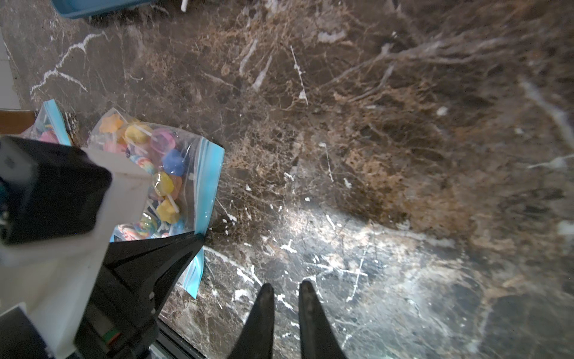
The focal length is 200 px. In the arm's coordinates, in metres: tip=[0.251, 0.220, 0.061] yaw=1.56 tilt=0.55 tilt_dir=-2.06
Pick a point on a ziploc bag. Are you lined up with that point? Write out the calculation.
Ziploc bag: at (182, 160)
Going straight down, the gripper lands at: (322, 241)
Error right in the picture ≈ -0.137 m
Error up in the picture ≈ 0.044 m
Picture right, in the arm's axes = (cos(yaw), sin(yaw)) = (cos(1.56), sin(1.56)) = (0.011, 1.000)
Picture up, in the arm's axes = (-sin(yaw), cos(yaw)) = (-1.000, 0.011)
Move = error right · picture right + error up · picture up = -0.137 · (0.011, 1.000) + 0.044 · (-1.000, 0.011) = (-0.046, -0.137) m
Target = tip + move = (0.251, 0.220) + (-0.046, -0.137) = (0.205, 0.083) m
Distance to move = √((-0.046)² + (-0.137)²) = 0.145 m
Lined up (within 0.02 m)? 0.145 ≥ 0.02, so no
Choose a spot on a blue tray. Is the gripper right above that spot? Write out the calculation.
Blue tray: at (80, 11)
Going straight down, the gripper lands at: (322, 241)
Error right in the picture ≈ -0.255 m
Error up in the picture ≈ 0.177 m
Picture right, in the arm's axes = (cos(yaw), sin(yaw)) = (cos(1.56), sin(1.56)) = (0.011, 1.000)
Picture up, in the arm's axes = (-sin(yaw), cos(yaw)) = (-1.000, 0.011)
Move = error right · picture right + error up · picture up = -0.255 · (0.011, 1.000) + 0.177 · (-1.000, 0.011) = (-0.180, -0.253) m
Target = tip + move = (0.251, 0.220) + (-0.180, -0.253) = (0.071, -0.033) m
Distance to move = √((-0.180)² + (-0.253)²) = 0.310 m
Lined up (within 0.02 m)? 0.310 ≥ 0.02, so no
